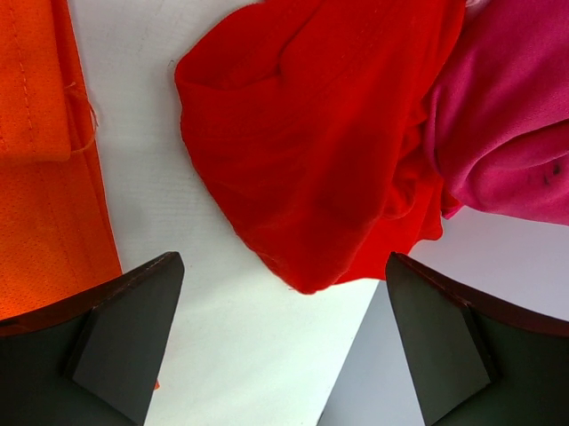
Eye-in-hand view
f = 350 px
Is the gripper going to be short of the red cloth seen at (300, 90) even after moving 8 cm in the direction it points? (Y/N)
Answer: N
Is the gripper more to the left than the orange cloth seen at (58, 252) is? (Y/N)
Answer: N
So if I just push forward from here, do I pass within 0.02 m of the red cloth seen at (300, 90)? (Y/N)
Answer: N
